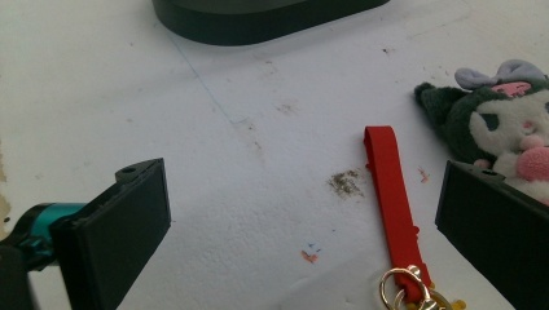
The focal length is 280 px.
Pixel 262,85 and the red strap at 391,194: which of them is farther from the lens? Pixel 262,85.
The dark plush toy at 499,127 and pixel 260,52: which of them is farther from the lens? Pixel 260,52.
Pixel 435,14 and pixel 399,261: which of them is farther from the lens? Pixel 435,14.
